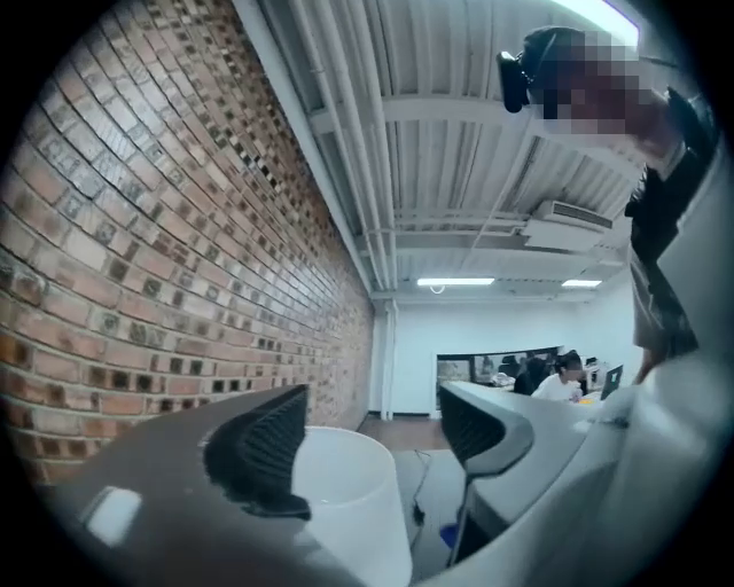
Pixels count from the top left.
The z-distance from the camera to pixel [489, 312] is 11 ft.
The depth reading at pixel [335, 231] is 5 ft.
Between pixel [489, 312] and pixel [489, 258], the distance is 5 ft.
